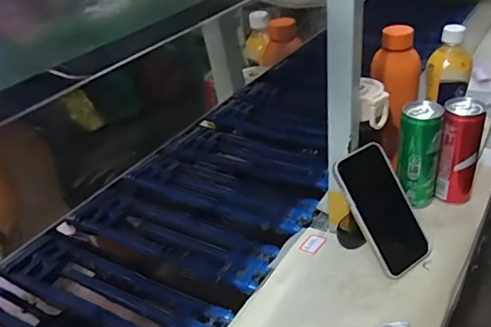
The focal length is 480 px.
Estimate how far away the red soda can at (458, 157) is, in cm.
66.8
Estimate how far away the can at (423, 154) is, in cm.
66.4
